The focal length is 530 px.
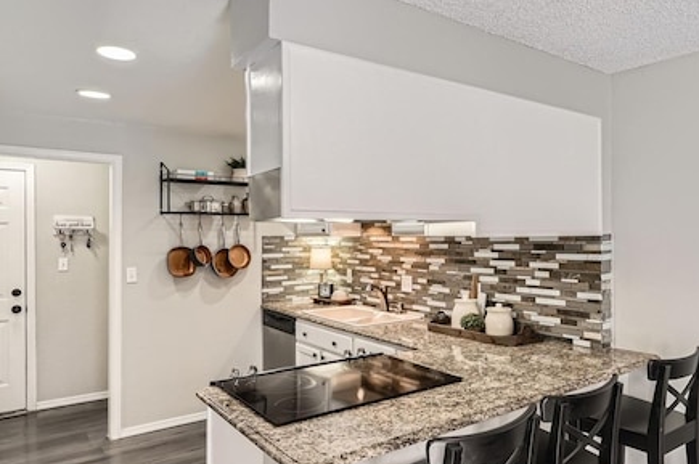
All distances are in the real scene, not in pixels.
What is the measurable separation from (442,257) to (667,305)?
54.5 inches

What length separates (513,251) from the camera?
293 cm

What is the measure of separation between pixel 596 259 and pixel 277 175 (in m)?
1.73

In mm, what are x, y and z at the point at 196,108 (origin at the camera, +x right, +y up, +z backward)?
(-944, 778, -3503)

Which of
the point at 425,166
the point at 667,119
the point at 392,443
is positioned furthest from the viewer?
the point at 667,119

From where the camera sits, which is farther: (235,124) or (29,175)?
(29,175)

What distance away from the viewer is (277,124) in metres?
1.71

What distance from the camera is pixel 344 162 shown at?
179 cm

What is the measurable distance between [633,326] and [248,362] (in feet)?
10.2

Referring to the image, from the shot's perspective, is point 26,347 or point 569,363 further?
point 26,347

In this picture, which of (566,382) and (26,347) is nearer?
(566,382)

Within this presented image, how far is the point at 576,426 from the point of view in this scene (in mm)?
1767

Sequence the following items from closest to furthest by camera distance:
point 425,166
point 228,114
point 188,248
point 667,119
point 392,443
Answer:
point 392,443, point 425,166, point 667,119, point 228,114, point 188,248

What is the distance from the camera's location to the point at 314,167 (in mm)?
1732

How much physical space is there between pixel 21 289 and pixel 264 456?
398 cm

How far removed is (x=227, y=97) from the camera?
319 centimetres

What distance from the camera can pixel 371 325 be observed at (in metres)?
3.29

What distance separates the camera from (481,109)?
2129mm

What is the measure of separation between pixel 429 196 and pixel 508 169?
1.54 ft

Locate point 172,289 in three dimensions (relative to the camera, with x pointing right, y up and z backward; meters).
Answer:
(-1.33, -0.44, -4.25)

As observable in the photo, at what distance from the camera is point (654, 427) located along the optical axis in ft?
6.07

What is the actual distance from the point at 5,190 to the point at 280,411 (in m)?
4.12

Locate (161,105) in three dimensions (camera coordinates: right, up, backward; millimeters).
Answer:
(-1143, 783, -3461)
